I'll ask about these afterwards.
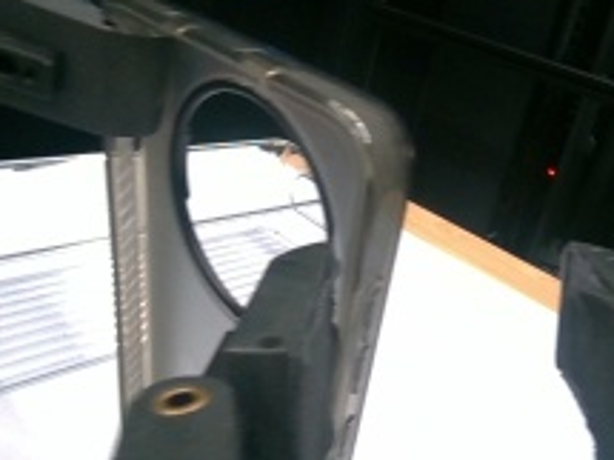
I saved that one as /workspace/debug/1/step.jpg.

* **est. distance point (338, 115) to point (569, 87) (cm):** 113
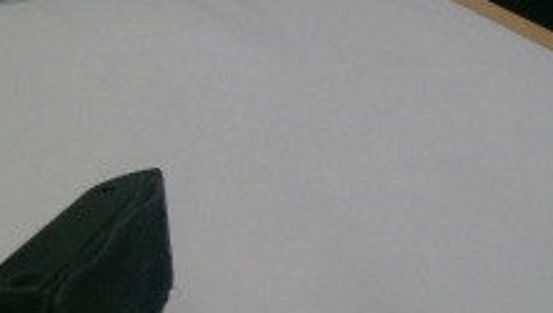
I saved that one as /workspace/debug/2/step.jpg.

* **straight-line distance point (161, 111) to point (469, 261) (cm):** 16
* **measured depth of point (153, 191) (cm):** 9
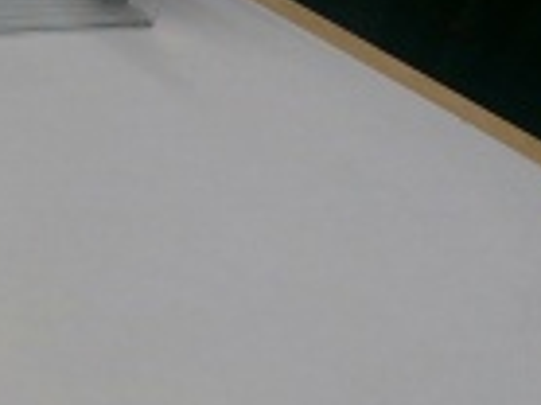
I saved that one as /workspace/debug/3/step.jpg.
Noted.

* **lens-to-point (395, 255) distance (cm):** 35
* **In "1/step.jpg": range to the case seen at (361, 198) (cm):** 11
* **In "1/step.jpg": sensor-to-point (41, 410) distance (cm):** 30
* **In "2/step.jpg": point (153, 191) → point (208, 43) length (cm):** 25
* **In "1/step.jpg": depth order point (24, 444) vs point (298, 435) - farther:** point (24, 444)
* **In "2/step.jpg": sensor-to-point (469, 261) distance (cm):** 22
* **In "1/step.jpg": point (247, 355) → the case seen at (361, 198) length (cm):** 5
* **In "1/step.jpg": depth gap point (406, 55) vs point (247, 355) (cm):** 151
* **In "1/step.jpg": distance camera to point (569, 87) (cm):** 110
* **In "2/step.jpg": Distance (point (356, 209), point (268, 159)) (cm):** 5
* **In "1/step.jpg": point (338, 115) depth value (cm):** 11
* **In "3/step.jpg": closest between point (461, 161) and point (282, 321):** point (282, 321)
